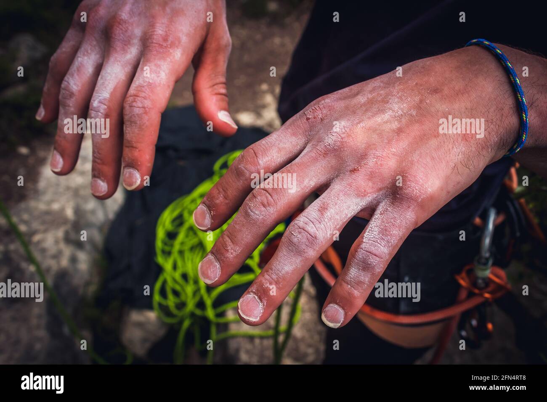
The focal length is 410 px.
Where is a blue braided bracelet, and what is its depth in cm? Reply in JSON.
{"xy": [517, 90], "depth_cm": 21.4}
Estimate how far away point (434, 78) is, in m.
0.22
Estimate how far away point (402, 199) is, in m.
0.20
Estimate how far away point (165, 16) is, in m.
0.26
